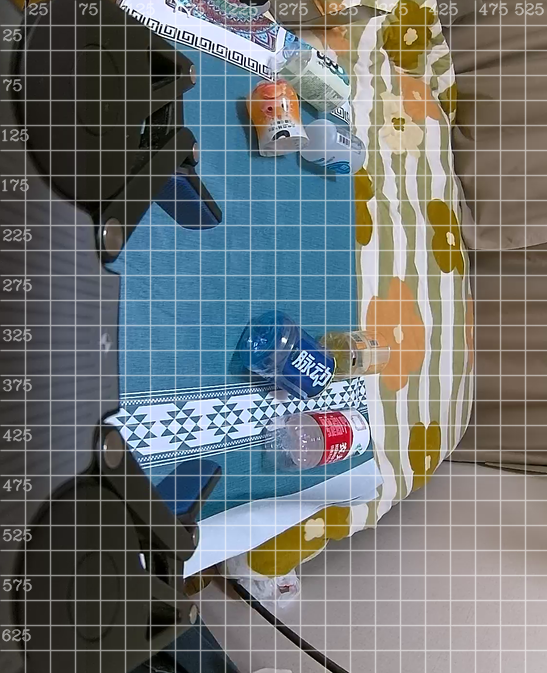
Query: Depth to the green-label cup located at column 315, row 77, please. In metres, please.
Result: 0.382 metres.
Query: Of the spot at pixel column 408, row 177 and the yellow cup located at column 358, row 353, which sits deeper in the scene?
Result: The spot at pixel column 408, row 177.
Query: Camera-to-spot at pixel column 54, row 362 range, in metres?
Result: 0.046 metres.
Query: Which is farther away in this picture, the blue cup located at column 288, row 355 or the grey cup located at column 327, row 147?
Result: The grey cup.
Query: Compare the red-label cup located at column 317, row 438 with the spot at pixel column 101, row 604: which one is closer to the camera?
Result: The spot at pixel column 101, row 604.
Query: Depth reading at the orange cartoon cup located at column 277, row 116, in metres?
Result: 0.347 metres.
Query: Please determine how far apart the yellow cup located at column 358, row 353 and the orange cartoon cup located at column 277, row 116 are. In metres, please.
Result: 0.290 metres.
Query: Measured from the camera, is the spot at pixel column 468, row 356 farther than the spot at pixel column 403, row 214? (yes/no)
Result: Yes.
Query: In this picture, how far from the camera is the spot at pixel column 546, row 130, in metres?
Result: 0.965 metres.
